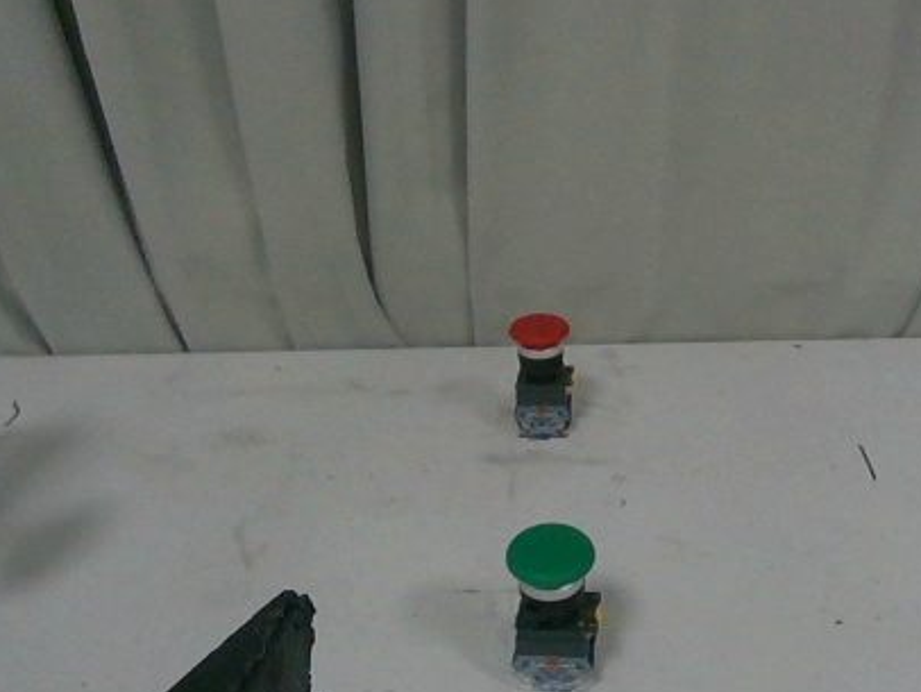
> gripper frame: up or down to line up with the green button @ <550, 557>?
down
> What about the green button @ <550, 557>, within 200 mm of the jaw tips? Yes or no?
no
